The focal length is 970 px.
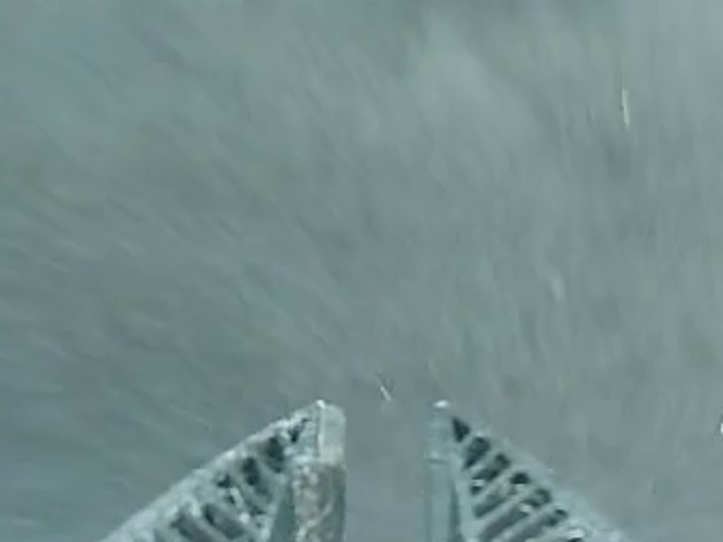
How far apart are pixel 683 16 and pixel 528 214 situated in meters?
0.05

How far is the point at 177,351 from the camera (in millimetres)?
183

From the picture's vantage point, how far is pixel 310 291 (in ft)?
0.61

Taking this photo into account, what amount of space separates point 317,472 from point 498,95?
0.340 feet

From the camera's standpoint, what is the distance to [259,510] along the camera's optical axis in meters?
0.11

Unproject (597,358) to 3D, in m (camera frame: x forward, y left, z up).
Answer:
(0.189, -0.046, -0.017)

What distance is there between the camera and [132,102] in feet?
0.62

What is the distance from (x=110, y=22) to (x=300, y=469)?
0.370 feet

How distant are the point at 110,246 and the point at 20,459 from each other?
4.2 cm

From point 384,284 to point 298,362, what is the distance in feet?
0.07

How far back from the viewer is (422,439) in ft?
0.60

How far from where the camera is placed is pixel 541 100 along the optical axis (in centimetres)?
19.6

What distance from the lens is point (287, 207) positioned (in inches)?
7.42

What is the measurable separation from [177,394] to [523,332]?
67 mm

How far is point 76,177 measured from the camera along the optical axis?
0.19 metres

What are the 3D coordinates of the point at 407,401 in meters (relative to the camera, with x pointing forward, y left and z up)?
(0.185, -0.009, -0.025)

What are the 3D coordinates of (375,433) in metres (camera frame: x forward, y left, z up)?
(0.183, -0.003, -0.031)

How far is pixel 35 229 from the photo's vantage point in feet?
0.60
